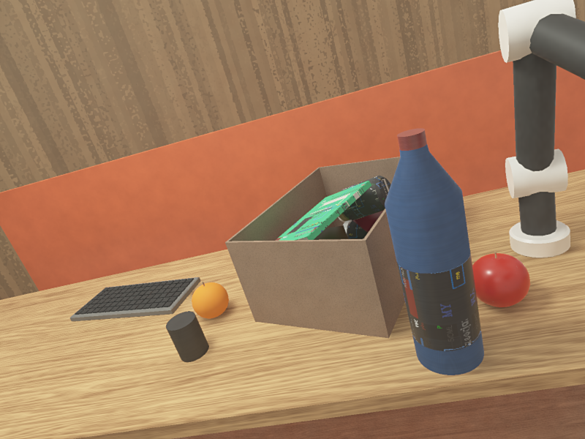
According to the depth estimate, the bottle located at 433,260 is forty-five centimetres from the camera.
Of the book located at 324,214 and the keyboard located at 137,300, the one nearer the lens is the book.
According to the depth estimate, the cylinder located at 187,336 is sixty-eight centimetres from the camera.
